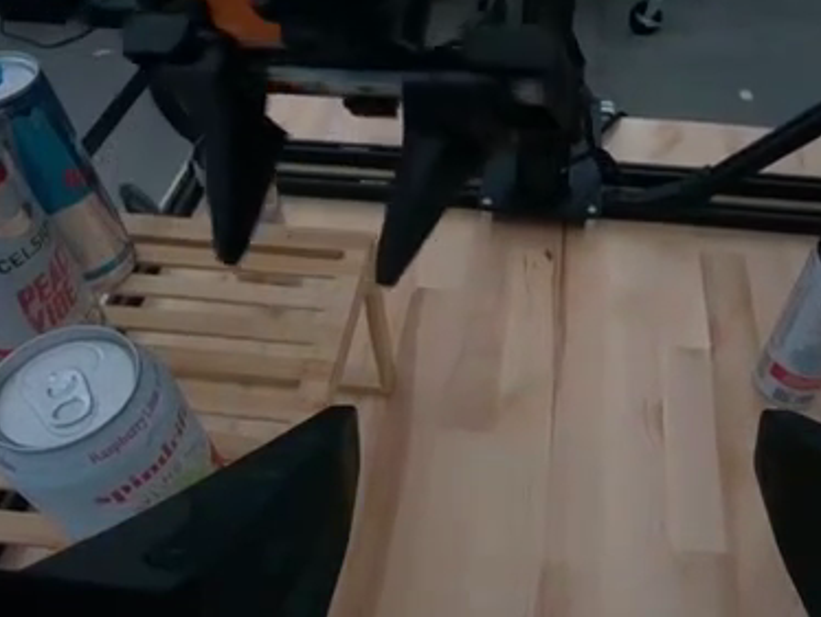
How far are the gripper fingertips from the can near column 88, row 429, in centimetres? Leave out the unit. 20.5
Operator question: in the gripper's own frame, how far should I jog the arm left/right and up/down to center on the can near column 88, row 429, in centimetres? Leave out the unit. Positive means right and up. [-15.5, -6.1]
